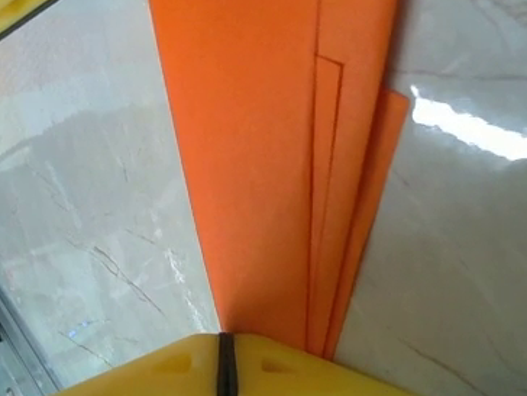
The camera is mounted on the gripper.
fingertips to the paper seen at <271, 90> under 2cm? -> No
